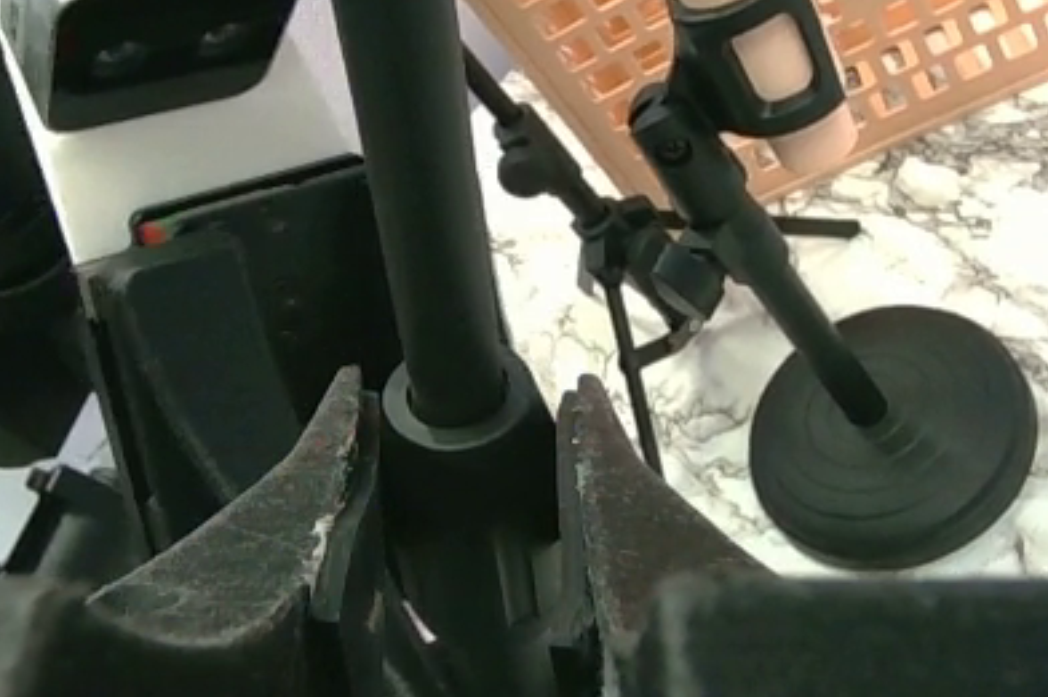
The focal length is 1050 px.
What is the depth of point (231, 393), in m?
0.17
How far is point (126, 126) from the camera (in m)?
0.18
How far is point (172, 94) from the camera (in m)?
0.18
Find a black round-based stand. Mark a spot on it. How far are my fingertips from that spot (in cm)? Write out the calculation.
Where the fingertips would meet: pixel (496, 399), depth ≈ 14.9 cm
Black round-based stand: pixel (888, 495), depth ≈ 38.3 cm
Forward = object depth - fingertip depth = 38.3 - 14.9 = 23.4 cm
Right of the fingertips ≈ 13.4 cm
Down from the fingertips ≈ 6.6 cm
Total distance = √(forward² + right² + down²) = √(23.4² + 13.4² + 6.6²) = 27.8 cm
